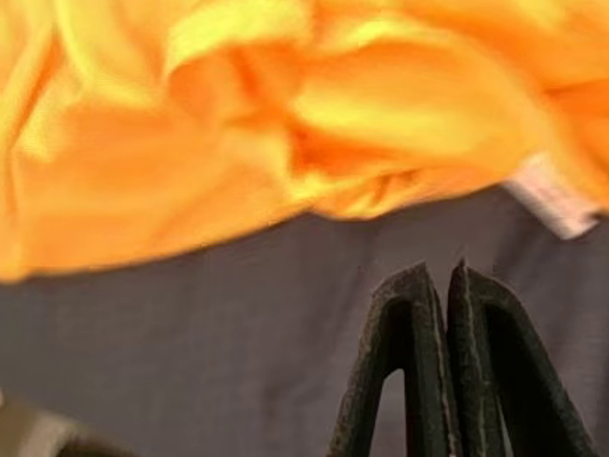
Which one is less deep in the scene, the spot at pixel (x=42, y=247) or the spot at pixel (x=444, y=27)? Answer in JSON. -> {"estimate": "spot at pixel (x=444, y=27)"}
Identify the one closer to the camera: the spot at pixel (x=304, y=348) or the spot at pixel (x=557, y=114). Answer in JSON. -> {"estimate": "spot at pixel (x=557, y=114)"}
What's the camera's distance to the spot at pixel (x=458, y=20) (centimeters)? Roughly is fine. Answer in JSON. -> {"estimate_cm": 29}
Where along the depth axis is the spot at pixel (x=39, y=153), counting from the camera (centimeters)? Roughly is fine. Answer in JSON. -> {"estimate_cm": 33}
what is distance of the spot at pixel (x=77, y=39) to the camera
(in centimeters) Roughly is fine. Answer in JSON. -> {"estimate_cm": 32}
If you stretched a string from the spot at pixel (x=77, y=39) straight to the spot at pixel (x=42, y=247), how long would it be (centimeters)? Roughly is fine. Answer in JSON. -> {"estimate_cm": 8}
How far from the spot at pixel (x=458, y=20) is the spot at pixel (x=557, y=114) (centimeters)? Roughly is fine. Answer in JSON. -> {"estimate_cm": 4}
